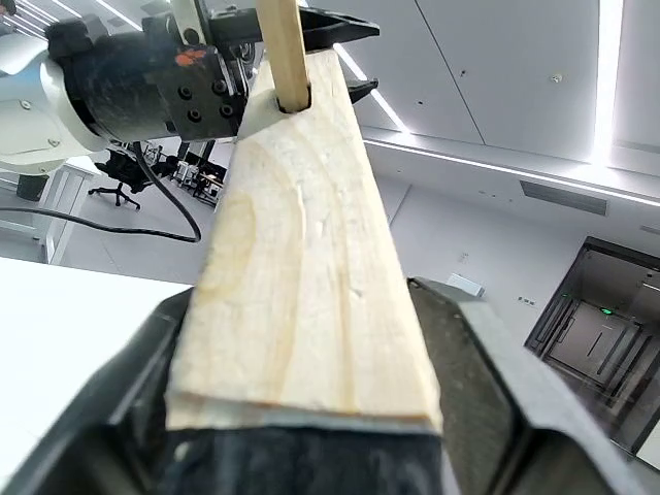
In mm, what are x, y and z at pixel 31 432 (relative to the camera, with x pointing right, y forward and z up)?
(-308, 319, -174)

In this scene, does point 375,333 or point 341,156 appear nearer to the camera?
point 375,333

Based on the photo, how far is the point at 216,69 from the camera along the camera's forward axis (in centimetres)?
13.4

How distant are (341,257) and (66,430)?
5.2cm

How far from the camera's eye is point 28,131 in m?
0.147

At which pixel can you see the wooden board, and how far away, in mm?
(300, 267), 66 mm

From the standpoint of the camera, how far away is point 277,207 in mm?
78

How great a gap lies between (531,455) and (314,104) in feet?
0.365

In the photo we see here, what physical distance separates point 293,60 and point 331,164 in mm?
36

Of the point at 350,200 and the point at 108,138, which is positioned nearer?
the point at 350,200

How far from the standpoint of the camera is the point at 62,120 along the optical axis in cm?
14.4

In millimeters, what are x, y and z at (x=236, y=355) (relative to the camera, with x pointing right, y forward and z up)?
(-16, 53, -15)

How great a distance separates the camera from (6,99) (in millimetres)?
138

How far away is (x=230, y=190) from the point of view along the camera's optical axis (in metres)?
0.082

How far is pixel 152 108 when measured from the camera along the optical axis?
0.148m

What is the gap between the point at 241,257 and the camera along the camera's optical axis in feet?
0.221

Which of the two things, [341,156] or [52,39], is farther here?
[52,39]

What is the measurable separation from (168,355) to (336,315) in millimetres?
31
